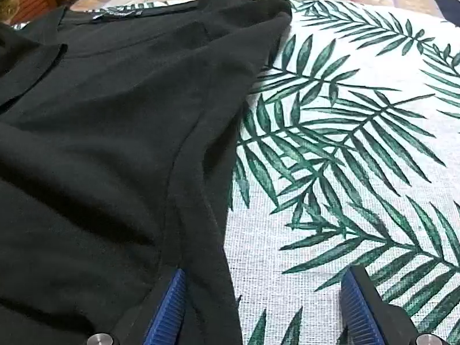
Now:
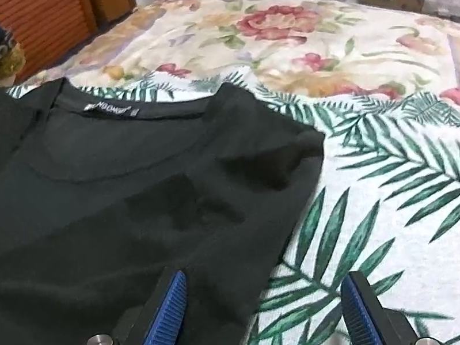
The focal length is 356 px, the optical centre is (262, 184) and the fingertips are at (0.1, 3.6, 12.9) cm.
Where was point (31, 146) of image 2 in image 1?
[48, 47]
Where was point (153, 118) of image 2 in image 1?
[155, 14]
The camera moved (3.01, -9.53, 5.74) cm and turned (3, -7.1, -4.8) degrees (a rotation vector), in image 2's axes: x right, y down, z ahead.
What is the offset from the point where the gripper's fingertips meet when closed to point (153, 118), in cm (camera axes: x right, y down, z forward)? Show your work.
In image 1: (155, 14)
Lens distortion: too large to triangulate
Estimated depth ≈ 24.2 cm
Right of the camera ≈ -7.8 cm
Down from the camera ≈ -4.6 cm
From the fingertips = (right, down, depth) - fingertips = (-7.8, -4.6, 24.2) - (0.1, 3.6, 12.9) = (-7.9, -8.2, 11.3) cm
Would the fingertips close on that exact spot? no
